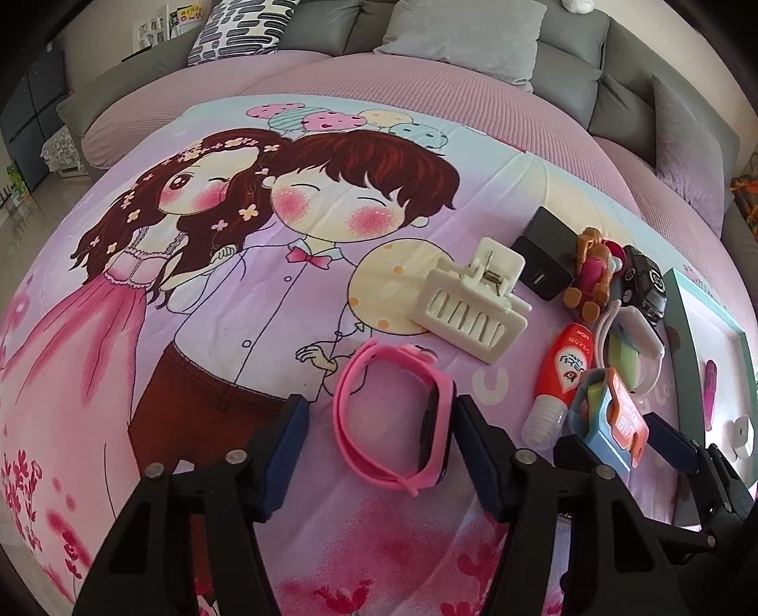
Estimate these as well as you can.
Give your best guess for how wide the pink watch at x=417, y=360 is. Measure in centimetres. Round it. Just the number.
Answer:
5
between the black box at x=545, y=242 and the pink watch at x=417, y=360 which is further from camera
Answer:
black box
